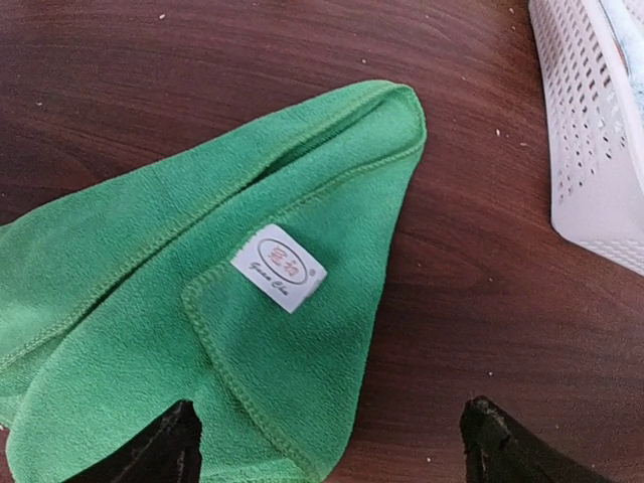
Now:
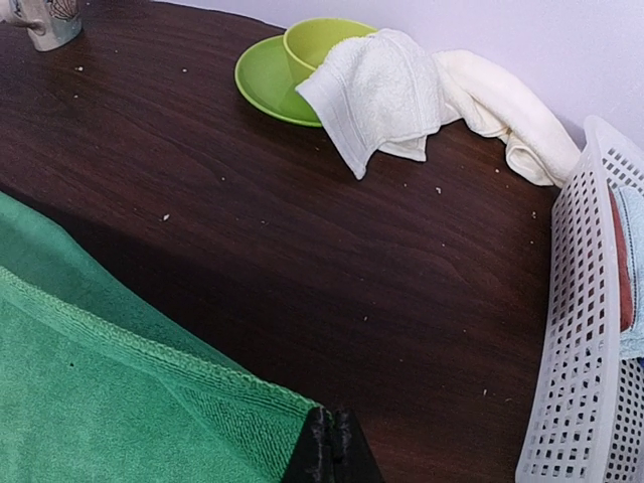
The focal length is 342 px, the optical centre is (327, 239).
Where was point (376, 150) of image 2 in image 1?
out of view
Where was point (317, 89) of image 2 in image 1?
out of view
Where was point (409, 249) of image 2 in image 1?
[394, 16]
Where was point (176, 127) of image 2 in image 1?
out of view
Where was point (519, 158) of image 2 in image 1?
out of view
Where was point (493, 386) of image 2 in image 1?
[505, 128]
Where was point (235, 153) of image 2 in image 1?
out of view
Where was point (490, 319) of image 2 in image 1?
[486, 73]
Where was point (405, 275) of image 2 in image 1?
[394, 32]
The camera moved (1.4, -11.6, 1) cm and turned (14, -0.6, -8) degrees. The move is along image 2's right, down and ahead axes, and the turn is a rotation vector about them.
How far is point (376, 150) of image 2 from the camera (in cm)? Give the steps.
Same point in image 1: out of view, so can't triangulate
Depth by eye ≈ 29.5 cm
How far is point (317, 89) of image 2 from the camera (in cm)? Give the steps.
Same point in image 1: out of view, so can't triangulate
Depth by eye ≈ 22.7 cm
